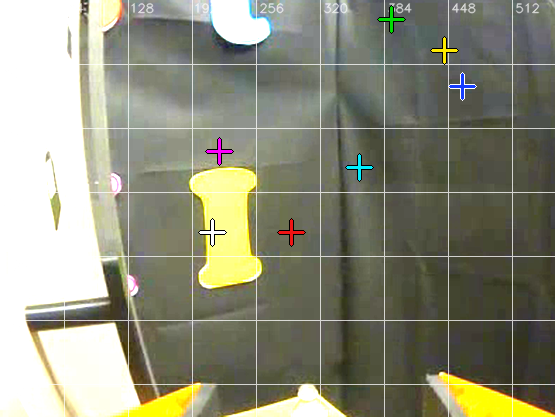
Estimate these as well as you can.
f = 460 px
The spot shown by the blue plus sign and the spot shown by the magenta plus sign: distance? Roughly 56.0cm
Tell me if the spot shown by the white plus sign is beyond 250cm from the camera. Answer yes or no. No
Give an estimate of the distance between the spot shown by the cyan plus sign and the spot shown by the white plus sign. Roughly 42.3cm
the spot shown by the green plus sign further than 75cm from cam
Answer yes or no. Yes
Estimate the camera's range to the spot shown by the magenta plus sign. Roughly 104.5cm
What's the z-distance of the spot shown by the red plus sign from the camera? Roughly 114.7cm
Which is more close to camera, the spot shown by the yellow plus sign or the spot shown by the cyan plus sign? The spot shown by the yellow plus sign
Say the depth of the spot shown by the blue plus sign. Roughly 87.6cm
